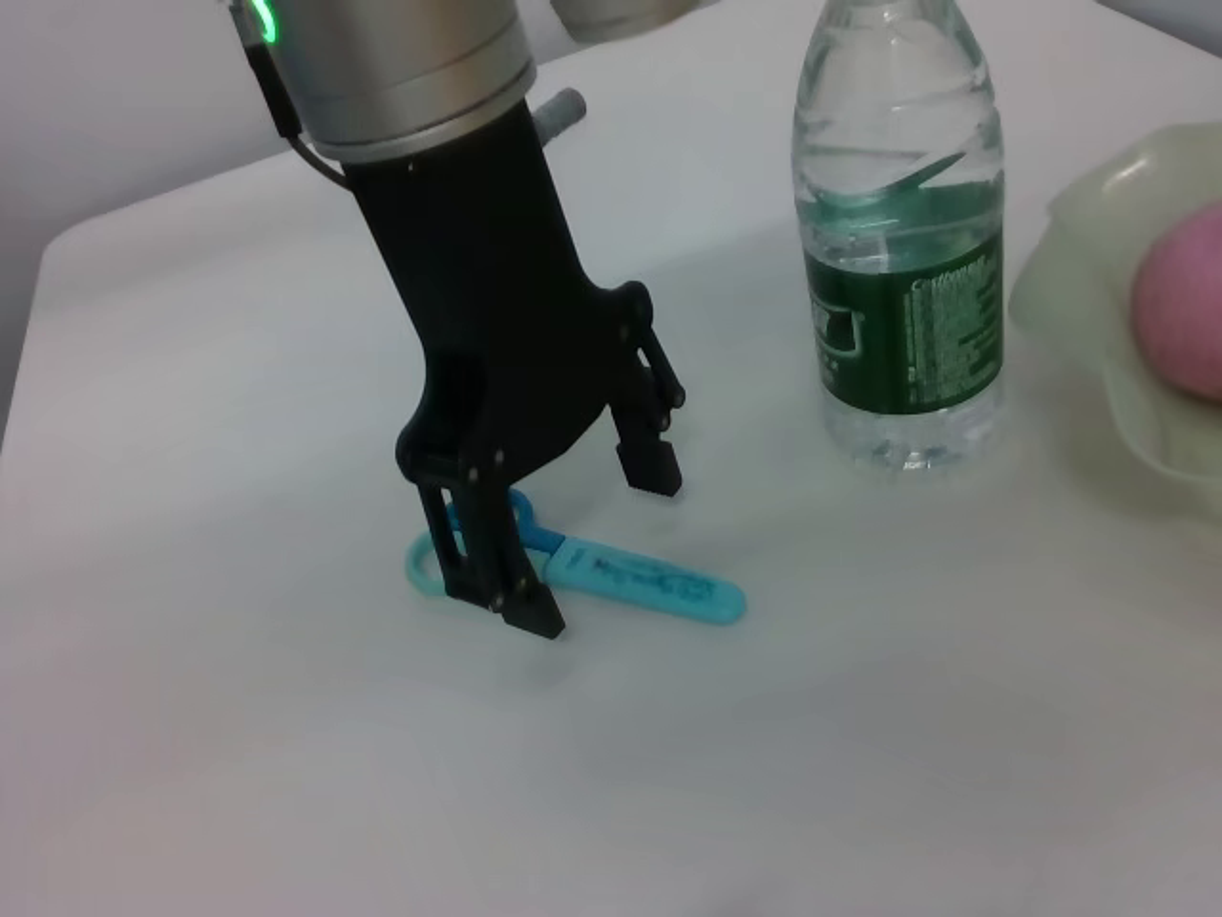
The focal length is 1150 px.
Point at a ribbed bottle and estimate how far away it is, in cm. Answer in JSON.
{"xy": [902, 237], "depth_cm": 32.7}
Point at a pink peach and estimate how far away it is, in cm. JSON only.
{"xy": [1184, 308], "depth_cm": 35.4}
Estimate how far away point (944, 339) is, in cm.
34.7
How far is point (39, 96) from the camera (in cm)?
66.0
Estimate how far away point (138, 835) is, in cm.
34.3
